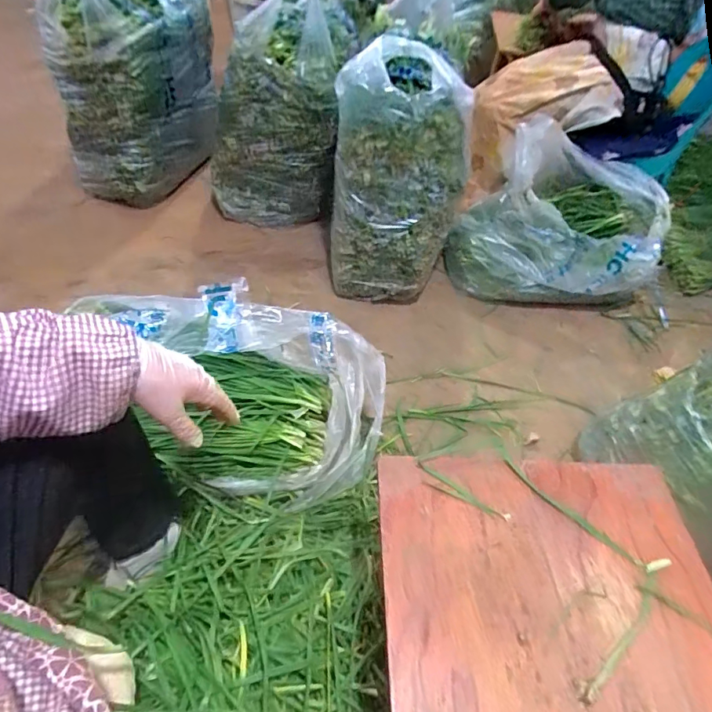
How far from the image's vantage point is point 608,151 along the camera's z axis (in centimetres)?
150.3

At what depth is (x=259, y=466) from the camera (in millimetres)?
834

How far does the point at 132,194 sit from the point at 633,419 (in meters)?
1.580

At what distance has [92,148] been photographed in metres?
1.428

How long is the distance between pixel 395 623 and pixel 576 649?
0.190 metres

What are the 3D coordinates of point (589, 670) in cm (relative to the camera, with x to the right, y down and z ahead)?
(23.3, 31.5, 46.7)

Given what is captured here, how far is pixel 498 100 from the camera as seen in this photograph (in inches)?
61.15

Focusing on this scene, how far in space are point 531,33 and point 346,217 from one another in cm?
113.4

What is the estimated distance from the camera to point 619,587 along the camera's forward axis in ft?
1.715

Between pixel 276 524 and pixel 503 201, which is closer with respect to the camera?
pixel 276 524

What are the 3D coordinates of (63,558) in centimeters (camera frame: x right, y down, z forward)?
(-50.8, 35.2, 81.1)

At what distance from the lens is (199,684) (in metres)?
0.570

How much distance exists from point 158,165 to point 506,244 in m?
1.128

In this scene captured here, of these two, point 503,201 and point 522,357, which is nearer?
point 522,357

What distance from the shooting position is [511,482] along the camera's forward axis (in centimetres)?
59.2

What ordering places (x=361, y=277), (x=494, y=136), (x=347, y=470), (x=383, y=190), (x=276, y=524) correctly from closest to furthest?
(x=276, y=524) < (x=347, y=470) < (x=383, y=190) < (x=361, y=277) < (x=494, y=136)

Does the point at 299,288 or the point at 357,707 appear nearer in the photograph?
the point at 357,707

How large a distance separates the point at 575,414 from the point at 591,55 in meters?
1.094

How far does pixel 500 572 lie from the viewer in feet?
1.714

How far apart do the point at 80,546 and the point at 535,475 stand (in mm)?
771

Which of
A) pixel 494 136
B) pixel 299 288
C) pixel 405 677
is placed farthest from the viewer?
pixel 494 136

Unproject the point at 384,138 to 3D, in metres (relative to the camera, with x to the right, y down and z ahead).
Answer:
(0.066, -0.503, 1.078)

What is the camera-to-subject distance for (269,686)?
23.46 inches
